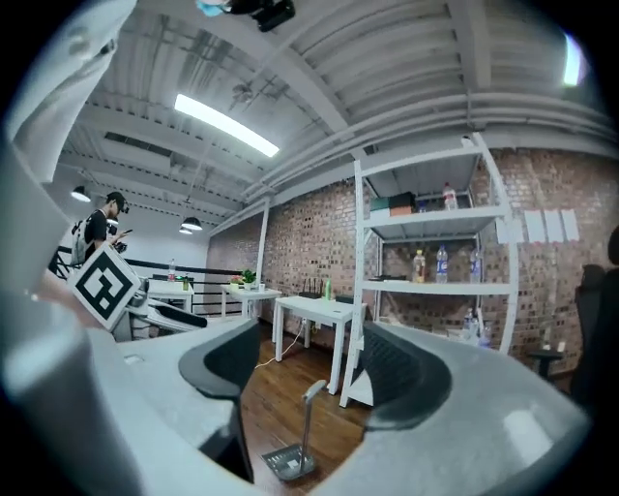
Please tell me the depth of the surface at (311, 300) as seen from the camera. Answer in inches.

Roughly 60.4 in from the viewpoint.

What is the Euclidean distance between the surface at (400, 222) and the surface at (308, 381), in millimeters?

Looks like 1540 mm.

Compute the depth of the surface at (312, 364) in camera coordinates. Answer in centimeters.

Close to 137.3 cm.

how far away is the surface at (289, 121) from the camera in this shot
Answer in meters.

The depth is 1.527 m.

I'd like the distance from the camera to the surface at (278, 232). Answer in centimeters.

263.0 cm from the camera.

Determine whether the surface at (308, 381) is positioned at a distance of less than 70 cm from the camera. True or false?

False.

